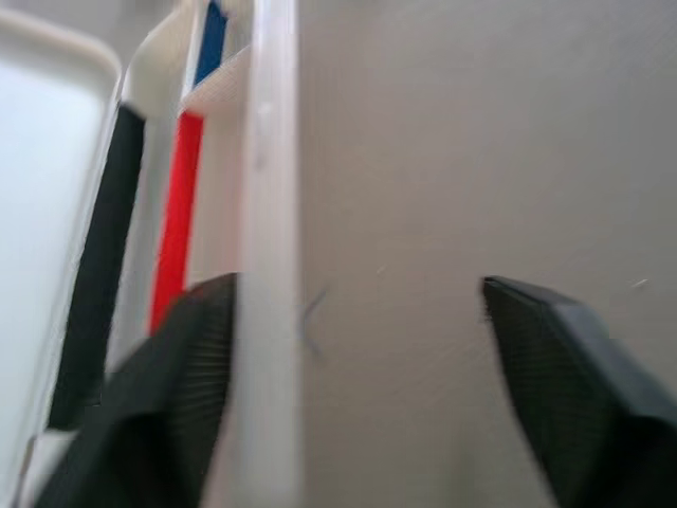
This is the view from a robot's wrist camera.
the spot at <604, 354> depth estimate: 2.6 in
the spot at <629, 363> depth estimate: 2.5 in
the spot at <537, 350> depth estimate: 3.0 in
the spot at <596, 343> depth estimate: 2.6 in
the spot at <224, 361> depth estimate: 2.9 in
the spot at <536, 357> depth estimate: 3.0 in
